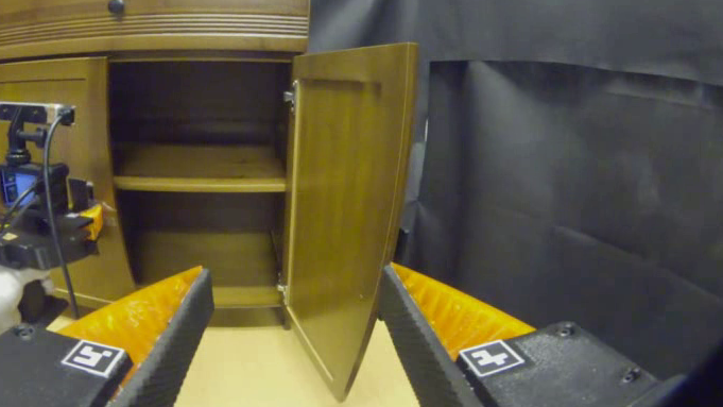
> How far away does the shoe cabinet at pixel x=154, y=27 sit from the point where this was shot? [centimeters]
32.8
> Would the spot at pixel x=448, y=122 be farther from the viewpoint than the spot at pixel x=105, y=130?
Yes.
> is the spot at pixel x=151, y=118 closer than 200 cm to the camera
Yes.
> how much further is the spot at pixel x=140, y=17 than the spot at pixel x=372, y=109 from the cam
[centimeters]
4.5
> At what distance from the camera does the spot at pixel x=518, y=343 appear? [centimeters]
8.9
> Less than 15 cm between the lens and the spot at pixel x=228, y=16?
No.
